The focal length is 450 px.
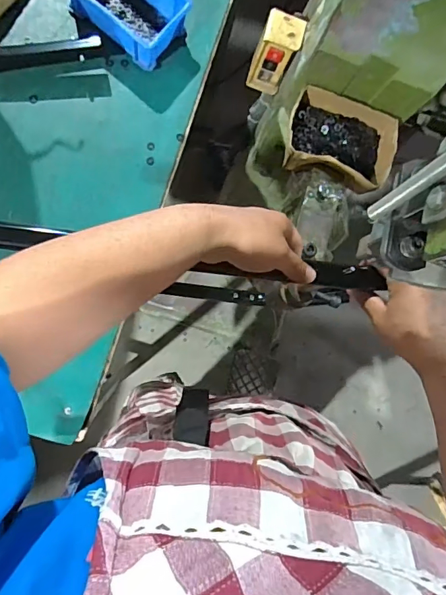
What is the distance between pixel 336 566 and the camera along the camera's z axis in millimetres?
199

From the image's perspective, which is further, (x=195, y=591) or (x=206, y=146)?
(x=206, y=146)

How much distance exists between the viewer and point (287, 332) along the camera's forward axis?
143.0 centimetres

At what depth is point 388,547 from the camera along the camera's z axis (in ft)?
0.72

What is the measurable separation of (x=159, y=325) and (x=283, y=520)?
3.885ft

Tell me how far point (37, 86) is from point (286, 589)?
64.8cm

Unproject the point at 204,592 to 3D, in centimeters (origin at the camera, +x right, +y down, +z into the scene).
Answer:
(-0.7, 11.4, 17.3)

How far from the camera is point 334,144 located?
0.61 meters

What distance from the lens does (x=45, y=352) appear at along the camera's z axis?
29.2 centimetres

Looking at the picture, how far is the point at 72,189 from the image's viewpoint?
0.60m

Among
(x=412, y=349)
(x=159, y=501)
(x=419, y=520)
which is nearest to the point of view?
(x=159, y=501)

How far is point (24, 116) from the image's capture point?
597mm

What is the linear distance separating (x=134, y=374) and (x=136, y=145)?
0.85 m

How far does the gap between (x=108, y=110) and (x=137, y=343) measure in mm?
884

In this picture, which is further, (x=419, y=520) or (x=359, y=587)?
(x=419, y=520)

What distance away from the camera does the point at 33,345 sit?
0.28 m

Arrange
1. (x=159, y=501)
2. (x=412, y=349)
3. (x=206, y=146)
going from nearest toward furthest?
(x=159, y=501)
(x=412, y=349)
(x=206, y=146)

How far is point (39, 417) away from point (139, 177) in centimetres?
33.3

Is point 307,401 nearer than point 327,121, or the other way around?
point 327,121

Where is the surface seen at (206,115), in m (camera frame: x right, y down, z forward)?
(-0.050, -0.559, 1.389)

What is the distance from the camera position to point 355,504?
0.803 feet

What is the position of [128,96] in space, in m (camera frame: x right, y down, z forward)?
(-0.131, -0.279, 0.626)

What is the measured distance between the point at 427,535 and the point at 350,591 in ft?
0.23
